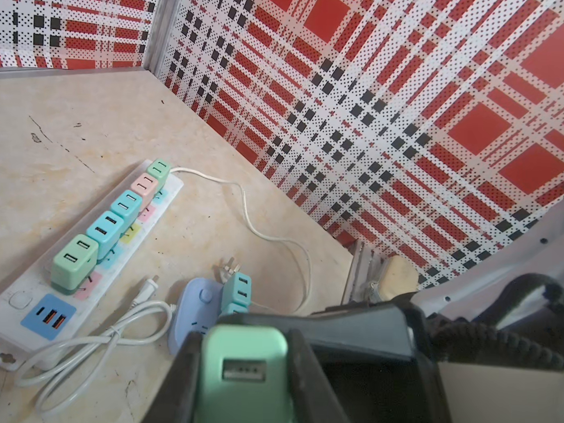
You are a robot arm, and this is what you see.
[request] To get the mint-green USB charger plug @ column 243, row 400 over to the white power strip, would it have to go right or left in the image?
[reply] left
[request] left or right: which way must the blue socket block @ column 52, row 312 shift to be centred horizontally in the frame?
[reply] right
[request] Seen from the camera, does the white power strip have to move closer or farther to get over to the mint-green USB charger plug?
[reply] closer
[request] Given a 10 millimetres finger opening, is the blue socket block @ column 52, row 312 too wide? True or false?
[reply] true
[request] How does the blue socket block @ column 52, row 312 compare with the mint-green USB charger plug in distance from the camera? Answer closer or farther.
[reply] farther
